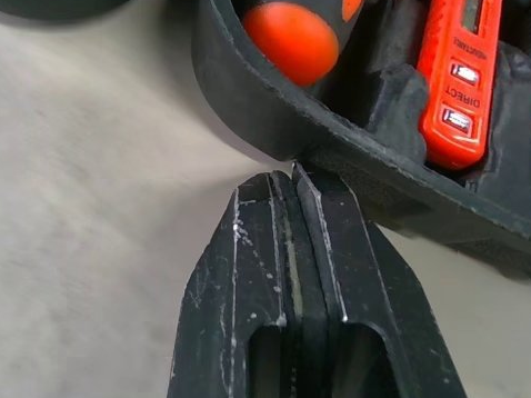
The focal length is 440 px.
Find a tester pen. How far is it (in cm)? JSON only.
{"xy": [462, 40], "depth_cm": 10.9}
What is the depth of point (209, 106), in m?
0.105
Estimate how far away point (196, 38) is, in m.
0.098
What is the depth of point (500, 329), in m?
0.107
